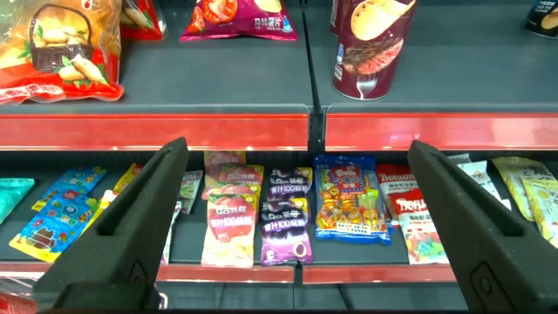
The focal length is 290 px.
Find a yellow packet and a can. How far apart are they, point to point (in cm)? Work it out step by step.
Yellow packet: pixel (518, 168), depth: about 75.5 cm
Can: pixel (375, 22), depth: about 24.8 cm
Gap across the image: about 56.5 cm
Depth gap = 75.5 - 24.8 = 50.7 cm
Distance = sqrt(gap across the image^2 + depth gap^2) = sqrt(56.5^2 + 50.7^2) = 75.9 cm
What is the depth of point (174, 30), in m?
0.432
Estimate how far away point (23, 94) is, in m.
0.303
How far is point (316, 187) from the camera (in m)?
0.693
